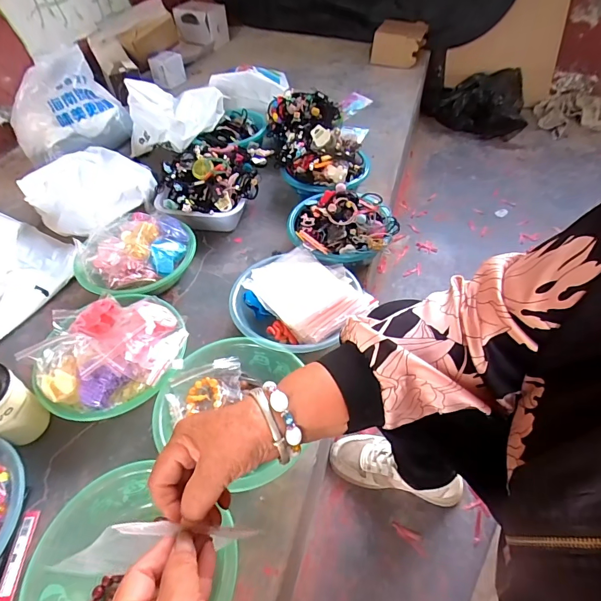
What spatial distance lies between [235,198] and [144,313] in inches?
15.08

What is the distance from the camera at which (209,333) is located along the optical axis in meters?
0.765

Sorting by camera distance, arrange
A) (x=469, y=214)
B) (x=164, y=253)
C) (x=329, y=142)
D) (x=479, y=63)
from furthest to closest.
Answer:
1. (x=479, y=63)
2. (x=469, y=214)
3. (x=329, y=142)
4. (x=164, y=253)

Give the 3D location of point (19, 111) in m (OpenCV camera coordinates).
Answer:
(-0.792, -0.531, 1.104)

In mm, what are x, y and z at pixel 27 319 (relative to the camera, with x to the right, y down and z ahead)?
(-549, 38, 788)

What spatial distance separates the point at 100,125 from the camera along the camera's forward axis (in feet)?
3.851

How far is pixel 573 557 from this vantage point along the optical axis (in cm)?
21.0

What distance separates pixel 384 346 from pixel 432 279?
2.773 feet

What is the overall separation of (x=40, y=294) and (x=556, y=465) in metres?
0.902

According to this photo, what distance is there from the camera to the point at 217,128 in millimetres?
1136

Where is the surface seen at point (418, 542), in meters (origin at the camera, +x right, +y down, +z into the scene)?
(0.205, 0.421, 0.682)

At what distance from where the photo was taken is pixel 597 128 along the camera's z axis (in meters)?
1.591

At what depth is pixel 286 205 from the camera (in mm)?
1019

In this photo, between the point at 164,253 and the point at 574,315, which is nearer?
the point at 574,315

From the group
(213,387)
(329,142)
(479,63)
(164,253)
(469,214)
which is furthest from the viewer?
(479,63)

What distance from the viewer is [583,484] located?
0.698ft

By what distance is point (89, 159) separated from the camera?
0.991m

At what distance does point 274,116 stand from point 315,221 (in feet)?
1.572

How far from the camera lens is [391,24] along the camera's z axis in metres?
1.550

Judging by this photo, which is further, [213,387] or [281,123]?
[281,123]

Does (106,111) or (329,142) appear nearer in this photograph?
(329,142)

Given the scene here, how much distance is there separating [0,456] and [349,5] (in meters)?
2.112

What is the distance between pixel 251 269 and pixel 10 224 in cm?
60.5
